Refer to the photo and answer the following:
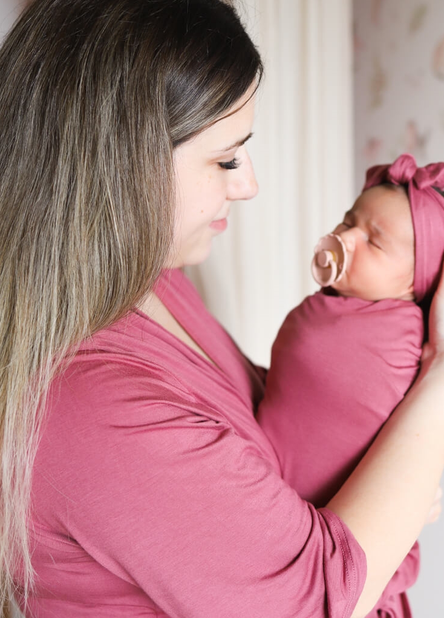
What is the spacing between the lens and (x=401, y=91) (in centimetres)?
177

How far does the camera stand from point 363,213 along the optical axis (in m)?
1.03

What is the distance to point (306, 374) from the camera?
965mm

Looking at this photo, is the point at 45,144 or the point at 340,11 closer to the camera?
the point at 45,144

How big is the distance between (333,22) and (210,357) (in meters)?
0.90

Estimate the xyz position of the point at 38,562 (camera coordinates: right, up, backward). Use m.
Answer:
(-0.19, -0.27, -0.76)

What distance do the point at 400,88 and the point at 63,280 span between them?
130cm

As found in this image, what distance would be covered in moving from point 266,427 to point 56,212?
433 mm

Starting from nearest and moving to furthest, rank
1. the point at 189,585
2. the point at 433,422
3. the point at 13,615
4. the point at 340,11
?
the point at 189,585
the point at 433,422
the point at 13,615
the point at 340,11

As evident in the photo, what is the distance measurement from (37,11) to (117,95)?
0.16 meters

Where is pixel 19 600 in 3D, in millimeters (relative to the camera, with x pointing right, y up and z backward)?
(-248, -357, -875)

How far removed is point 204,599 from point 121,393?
208mm

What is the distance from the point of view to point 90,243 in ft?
2.35

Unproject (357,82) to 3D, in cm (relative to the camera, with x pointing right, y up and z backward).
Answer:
(35, 58, -190)

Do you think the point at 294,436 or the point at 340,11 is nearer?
the point at 294,436

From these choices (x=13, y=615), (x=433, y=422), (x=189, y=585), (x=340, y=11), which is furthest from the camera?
(x=340, y=11)

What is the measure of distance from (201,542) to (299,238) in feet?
3.37

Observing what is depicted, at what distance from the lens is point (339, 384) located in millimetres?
936

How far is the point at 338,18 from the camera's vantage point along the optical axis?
5.13 feet

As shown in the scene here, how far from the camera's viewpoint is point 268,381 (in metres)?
1.03

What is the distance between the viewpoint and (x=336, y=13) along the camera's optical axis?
61.3 inches

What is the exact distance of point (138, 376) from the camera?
28.8 inches
